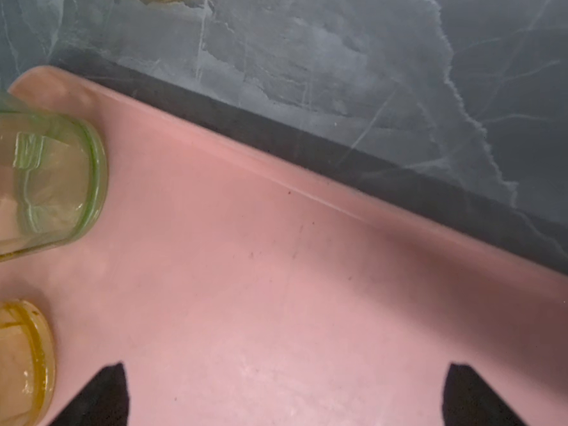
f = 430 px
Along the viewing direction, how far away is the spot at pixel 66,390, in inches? Roughly 8.5 inches.
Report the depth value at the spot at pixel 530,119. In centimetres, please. Estimated at 13.2 centimetres.
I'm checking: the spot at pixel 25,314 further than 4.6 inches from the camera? yes
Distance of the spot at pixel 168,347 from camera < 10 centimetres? no
